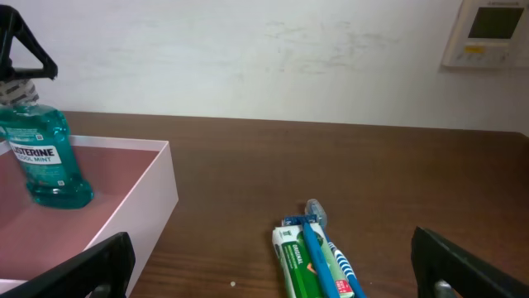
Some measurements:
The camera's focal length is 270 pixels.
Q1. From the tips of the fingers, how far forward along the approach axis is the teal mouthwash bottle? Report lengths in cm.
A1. 20

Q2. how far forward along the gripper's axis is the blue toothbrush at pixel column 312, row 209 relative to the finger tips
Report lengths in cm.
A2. 20

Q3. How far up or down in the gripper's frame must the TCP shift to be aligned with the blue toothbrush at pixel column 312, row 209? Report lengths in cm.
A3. down by 14

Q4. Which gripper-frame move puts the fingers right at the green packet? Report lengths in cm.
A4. right by 4, down by 14, forward by 10

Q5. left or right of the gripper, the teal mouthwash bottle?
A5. left

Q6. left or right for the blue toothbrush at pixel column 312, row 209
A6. right

